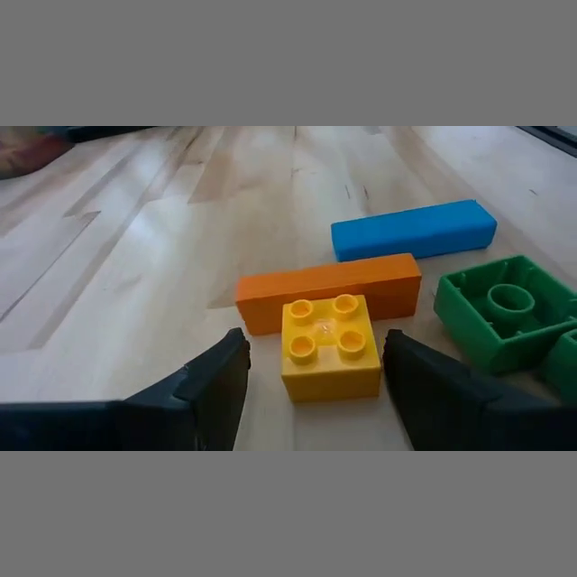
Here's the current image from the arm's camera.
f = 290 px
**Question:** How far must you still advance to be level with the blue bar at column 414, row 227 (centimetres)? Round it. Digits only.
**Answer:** 5

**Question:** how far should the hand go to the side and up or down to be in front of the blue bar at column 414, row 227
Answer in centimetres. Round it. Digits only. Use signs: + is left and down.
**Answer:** [-5, -4]

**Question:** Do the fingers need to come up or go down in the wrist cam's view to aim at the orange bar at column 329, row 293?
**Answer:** up

